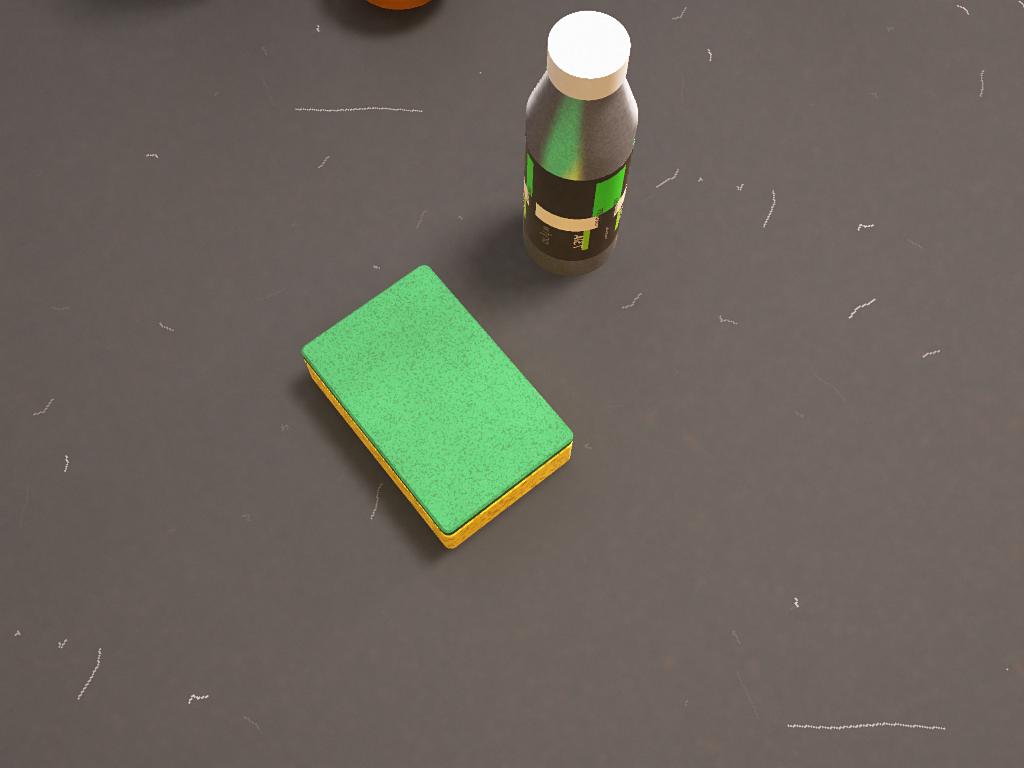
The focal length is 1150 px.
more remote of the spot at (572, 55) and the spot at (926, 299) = The spot at (926, 299).
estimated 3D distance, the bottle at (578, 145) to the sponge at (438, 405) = 12.2 centimetres.
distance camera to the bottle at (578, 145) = 44.2 centimetres.
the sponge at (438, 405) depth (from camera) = 48.2 centimetres.
